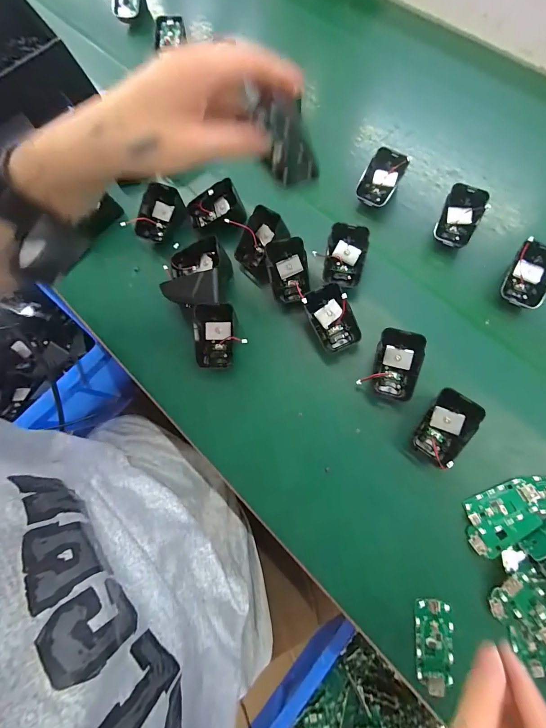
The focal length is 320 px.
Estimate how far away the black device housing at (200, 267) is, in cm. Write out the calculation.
Endpoints: (160, 283), (227, 283)
Real size ≈ 7.6 cm
Size in the image = 227 − 160 = 67 px
Depth = focal length × real size ÷ size in the image = 320 × 7.6 ÷ 67 = 36.3 cm
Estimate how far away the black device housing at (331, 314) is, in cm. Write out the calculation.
Endpoints: (319, 288), (344, 350)
Real size ≈ 7.2 cm
Size in the image = √((344 − 319)² + (350 − 288)²) = 67 px
Depth = focal length × real size ÷ size in the image = 320 × 7.2 ÷ 67 = 34.4 cm
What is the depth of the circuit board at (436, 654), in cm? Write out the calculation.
Endpoints: (433, 598), (434, 698)
Real size ≈ 8.5 cm
Size in the image = √((434 − 433)² + (698 − 598)²) = 100 px
Depth = focal length × real size ÷ size in the image = 320 × 8.5 ÷ 100 = 27.2 cm
